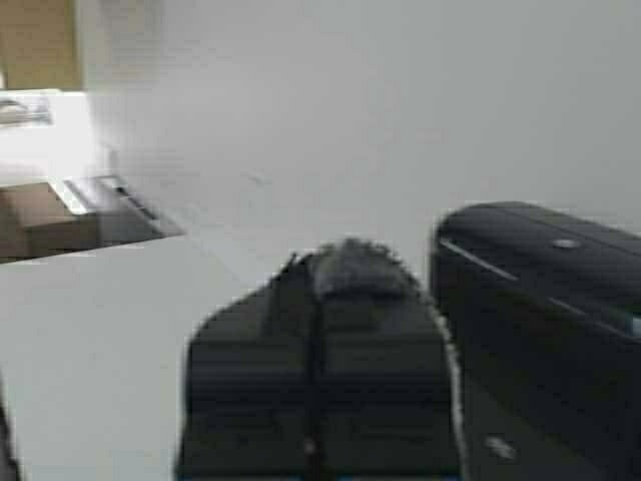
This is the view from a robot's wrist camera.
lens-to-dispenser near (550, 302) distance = 48 centimetres
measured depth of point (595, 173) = 59 centimetres
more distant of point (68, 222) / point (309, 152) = point (68, 222)
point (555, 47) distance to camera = 60 centimetres
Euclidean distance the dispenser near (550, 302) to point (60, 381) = 89 centimetres
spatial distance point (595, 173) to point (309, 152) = 56 centimetres
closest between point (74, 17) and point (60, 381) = point (60, 381)
